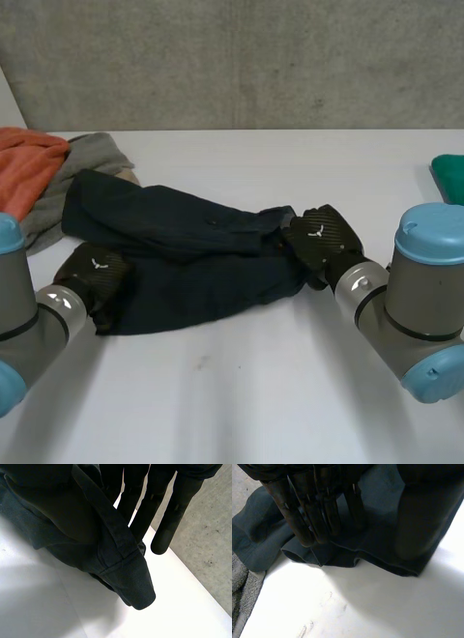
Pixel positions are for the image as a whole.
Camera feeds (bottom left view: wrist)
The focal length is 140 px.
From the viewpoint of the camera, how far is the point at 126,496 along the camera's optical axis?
0.468ft

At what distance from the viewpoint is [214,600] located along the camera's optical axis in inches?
19.56

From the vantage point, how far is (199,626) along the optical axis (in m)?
0.289

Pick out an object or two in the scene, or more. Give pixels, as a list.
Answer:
- garment (127, 569)

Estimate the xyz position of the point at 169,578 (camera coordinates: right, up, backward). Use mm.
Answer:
(142, -74, -369)

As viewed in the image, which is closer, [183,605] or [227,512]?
[183,605]

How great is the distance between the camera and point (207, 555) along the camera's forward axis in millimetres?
525

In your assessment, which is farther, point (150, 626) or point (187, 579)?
point (187, 579)

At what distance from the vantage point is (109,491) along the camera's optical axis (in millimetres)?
137

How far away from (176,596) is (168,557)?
0.191 metres

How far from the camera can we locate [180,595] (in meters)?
0.342

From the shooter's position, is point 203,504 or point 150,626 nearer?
point 150,626

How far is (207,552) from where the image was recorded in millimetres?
525

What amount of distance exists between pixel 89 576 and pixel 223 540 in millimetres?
519

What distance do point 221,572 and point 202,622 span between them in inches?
11.00

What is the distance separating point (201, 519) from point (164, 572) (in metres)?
0.298

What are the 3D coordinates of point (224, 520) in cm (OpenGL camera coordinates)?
(37.7, 9.8, -48.5)

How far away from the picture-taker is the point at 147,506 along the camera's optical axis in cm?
13.9
